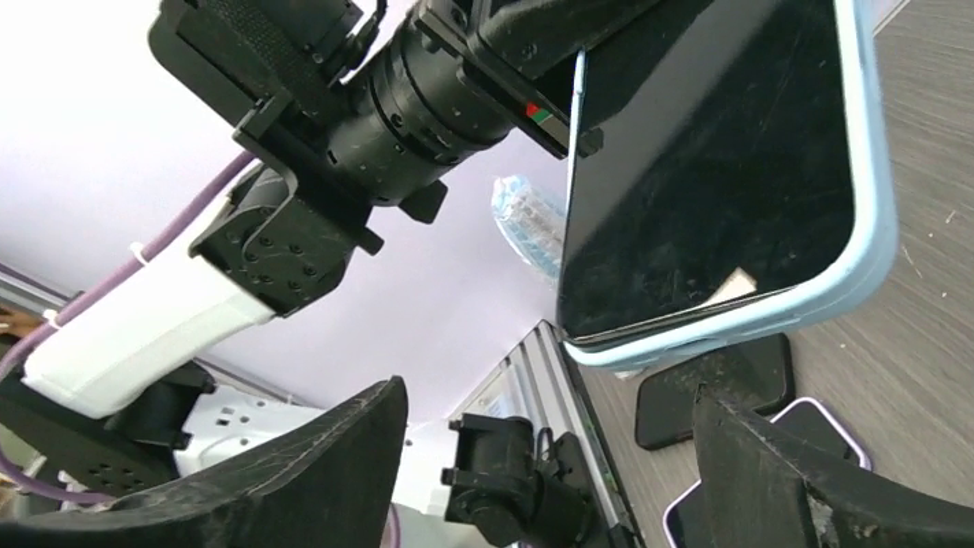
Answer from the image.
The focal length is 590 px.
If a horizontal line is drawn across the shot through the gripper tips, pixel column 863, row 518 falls below it.
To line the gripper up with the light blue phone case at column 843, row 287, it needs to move 49 mm right.
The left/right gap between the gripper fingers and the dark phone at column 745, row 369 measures 155 mm right.
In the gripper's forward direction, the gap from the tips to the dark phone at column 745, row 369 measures 201 mm.
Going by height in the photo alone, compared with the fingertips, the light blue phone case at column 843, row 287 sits higher.
